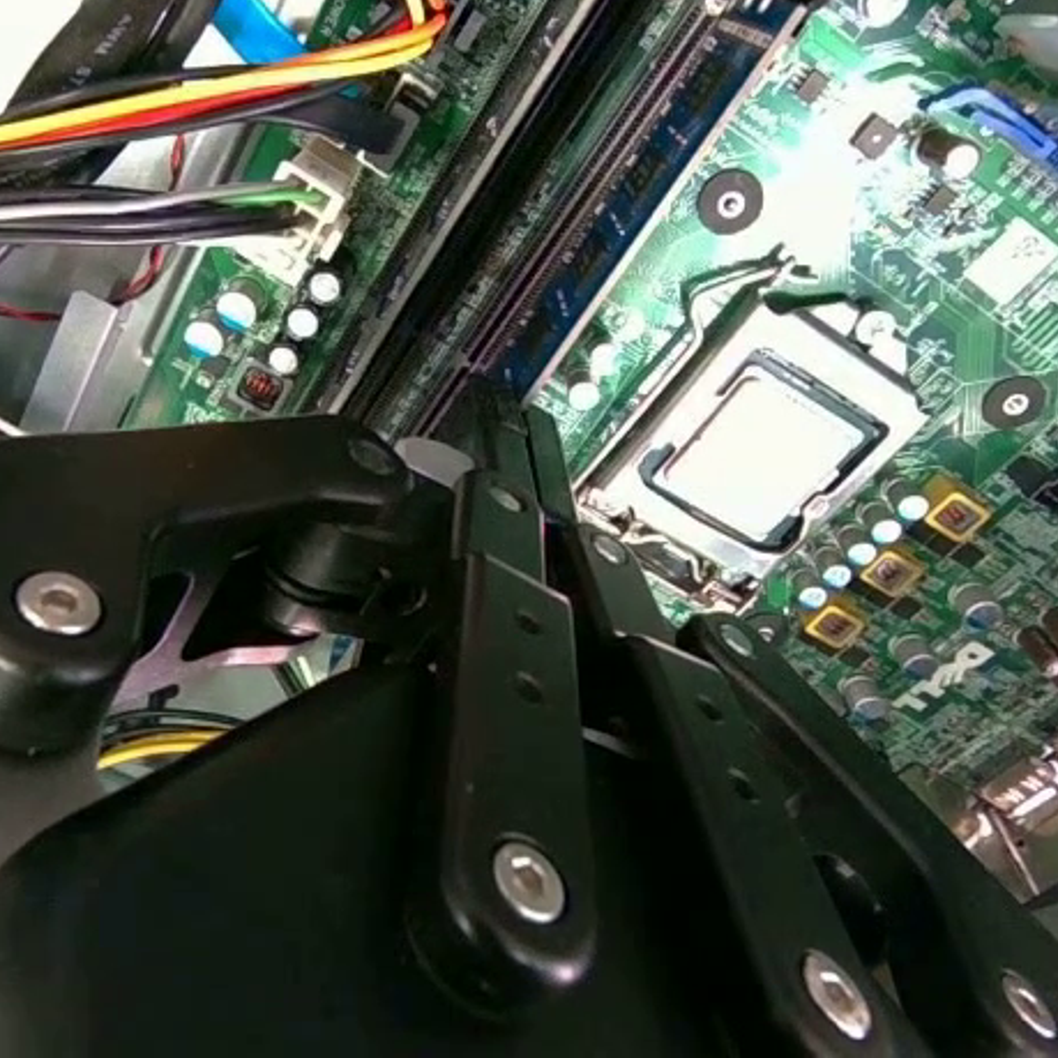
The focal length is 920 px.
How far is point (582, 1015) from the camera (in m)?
0.065
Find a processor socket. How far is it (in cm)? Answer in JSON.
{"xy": [782, 418], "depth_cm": 18.6}
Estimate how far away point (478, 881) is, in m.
0.063
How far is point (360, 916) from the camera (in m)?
0.065
